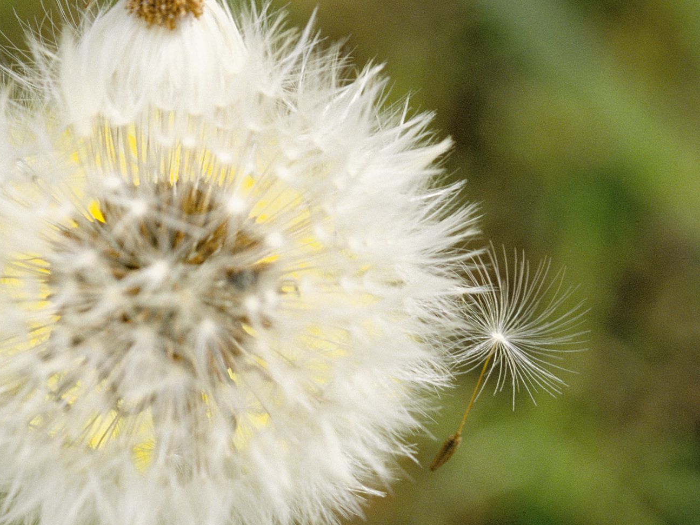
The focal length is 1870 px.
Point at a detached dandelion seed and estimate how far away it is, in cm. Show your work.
Location: (513, 332)
Opposite edges: (433, 470), (544, 263)
Apparent size = √((544 - 433)² + (470 - 263)²) = 235 px
Actual size ≈ 1.4 cm
Distance from the camera = focal length · actual size / apparent size = 1870 · 1.4 / 235 = 11.1 cm
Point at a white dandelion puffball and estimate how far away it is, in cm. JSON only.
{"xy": [166, 271], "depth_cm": 10.1}
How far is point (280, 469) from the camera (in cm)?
10.2
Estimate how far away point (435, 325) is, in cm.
10.9
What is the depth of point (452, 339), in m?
0.11
